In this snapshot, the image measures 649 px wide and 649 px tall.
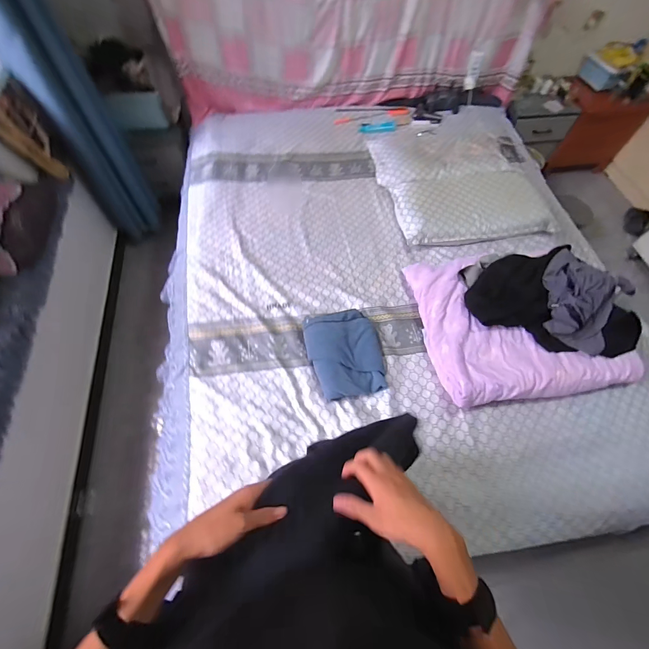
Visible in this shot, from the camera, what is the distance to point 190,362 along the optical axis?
3.647 ft

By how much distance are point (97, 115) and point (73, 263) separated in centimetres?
66.1

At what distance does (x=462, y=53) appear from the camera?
5.676ft

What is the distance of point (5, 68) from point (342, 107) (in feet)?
4.957

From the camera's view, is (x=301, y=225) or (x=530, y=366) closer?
(x=530, y=366)

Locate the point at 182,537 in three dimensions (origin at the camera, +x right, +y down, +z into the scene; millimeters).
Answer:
(-161, 242, 369)

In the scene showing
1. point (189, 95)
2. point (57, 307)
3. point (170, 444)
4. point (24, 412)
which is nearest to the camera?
point (170, 444)

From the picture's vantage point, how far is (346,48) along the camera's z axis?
64.81 inches

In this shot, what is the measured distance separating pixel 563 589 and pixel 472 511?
2.993 ft

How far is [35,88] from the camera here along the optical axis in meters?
1.266

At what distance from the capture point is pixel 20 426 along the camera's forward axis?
110.0 centimetres

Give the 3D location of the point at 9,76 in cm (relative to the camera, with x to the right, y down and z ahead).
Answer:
(-122.7, -96.5, 126.7)

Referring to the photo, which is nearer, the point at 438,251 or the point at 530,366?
the point at 530,366

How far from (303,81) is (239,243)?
1.069 meters

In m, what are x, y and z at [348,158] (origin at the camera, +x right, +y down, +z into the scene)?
(0.128, -0.875, 1.716)

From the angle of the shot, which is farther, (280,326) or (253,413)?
(280,326)

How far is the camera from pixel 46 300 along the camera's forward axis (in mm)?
1294

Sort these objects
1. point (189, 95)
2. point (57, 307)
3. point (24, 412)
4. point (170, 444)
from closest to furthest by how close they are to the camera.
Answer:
point (170, 444) → point (24, 412) → point (57, 307) → point (189, 95)

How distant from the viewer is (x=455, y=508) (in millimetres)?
939

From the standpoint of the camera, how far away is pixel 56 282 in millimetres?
1360

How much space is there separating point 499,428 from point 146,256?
80.68 inches

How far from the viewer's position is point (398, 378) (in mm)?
1124

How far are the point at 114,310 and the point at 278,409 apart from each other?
1.291 meters
